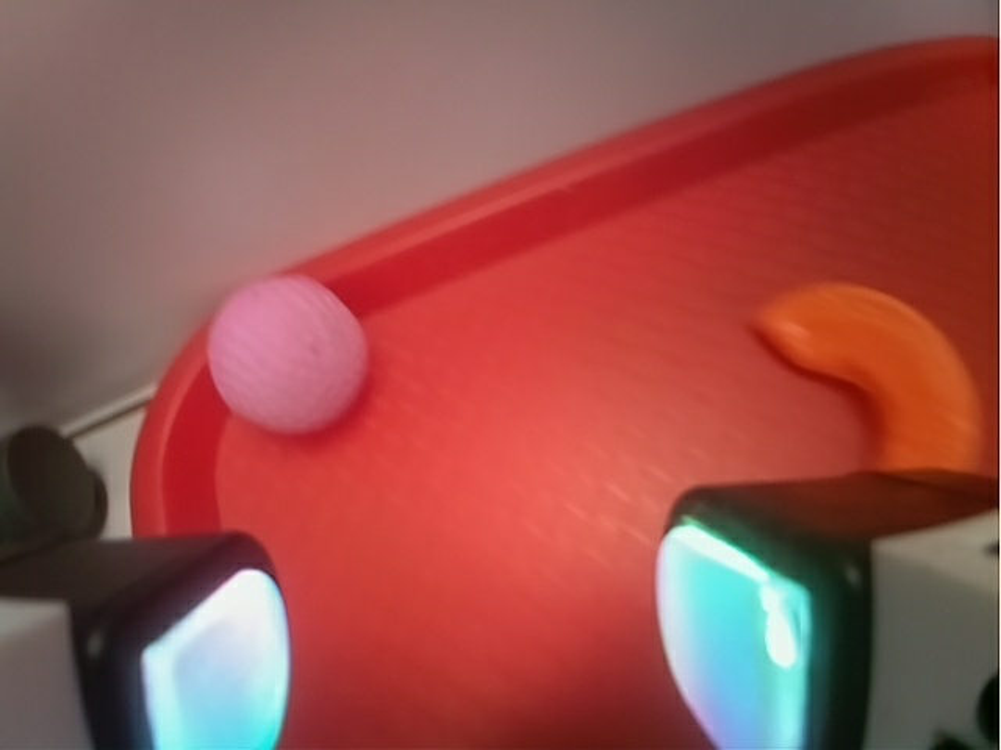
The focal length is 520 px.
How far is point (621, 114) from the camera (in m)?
0.158
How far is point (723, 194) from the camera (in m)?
0.161
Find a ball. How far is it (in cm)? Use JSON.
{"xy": [287, 344], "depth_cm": 13.1}
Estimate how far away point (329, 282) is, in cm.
15.9
